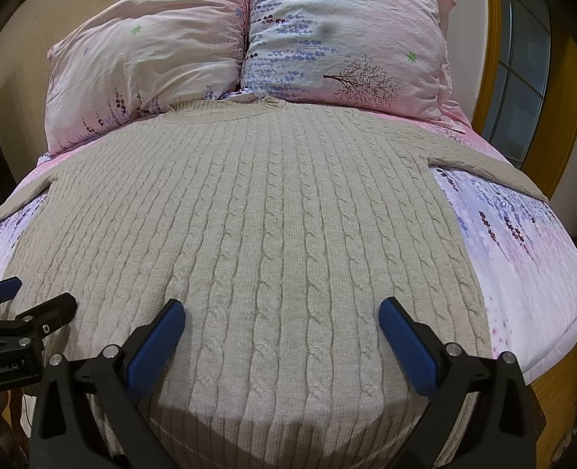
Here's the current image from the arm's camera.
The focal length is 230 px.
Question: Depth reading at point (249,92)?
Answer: 34.4 centimetres

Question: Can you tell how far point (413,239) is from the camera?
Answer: 13.6 centimetres

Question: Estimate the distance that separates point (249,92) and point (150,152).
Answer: 20.6 centimetres

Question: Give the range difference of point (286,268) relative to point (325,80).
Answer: -21.0 centimetres

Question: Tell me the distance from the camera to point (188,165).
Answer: 20.5 centimetres

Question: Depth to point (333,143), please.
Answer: 23.4 centimetres

